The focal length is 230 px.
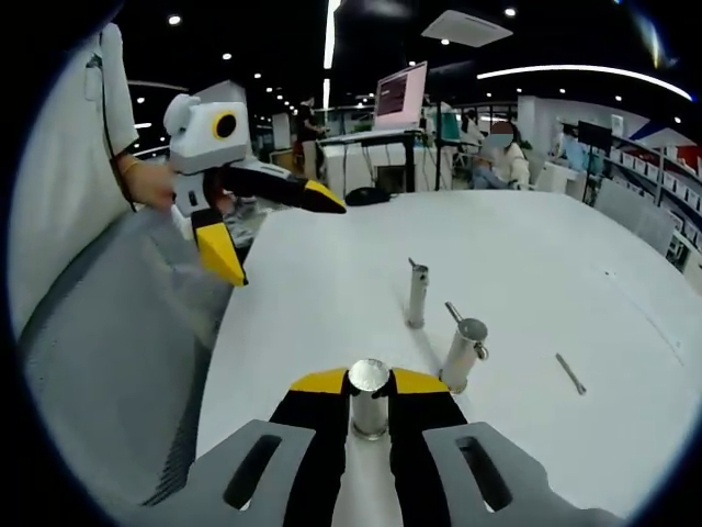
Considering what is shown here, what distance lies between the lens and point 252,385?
6.29 inches

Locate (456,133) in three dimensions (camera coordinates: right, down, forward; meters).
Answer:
(0.748, -1.073, 1.536)

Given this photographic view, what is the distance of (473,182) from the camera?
1.963 m

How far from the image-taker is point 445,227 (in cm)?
40.2

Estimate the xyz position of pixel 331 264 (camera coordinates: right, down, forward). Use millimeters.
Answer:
(-43, -5, 317)

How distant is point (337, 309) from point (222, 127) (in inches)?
8.21

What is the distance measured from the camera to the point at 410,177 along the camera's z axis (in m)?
0.878

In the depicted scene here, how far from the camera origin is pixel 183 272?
0.237 meters

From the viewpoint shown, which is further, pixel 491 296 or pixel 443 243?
pixel 443 243

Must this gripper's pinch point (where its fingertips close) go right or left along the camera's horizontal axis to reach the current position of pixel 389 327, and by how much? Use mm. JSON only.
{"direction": "right", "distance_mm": 21}

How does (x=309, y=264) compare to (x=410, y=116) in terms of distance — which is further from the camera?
(x=410, y=116)

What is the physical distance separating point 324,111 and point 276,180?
18.440ft

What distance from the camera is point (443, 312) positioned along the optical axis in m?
0.224

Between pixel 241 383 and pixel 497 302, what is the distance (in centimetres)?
26.8

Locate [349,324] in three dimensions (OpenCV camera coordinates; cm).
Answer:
(-1.4, 5.5, 22.0)

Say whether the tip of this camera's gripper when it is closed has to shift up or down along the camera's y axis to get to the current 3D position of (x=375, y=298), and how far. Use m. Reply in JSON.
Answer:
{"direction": "up", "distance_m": 0.029}

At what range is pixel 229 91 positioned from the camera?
9.011ft

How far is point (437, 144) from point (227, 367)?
1965 millimetres

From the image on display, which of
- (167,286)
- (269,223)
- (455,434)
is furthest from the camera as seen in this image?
(269,223)

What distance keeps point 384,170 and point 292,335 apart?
7.691ft

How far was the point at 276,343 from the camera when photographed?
201mm

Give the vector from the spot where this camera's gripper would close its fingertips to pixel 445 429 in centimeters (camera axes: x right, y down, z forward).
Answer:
(2.0, -1.5, -7.3)

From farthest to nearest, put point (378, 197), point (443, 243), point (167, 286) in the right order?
point (378, 197) > point (443, 243) > point (167, 286)

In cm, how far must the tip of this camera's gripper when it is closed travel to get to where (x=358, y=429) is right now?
4.6

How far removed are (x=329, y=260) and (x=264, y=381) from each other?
194mm

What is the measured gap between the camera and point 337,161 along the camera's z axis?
76.08 inches

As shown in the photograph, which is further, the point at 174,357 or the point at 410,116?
the point at 410,116
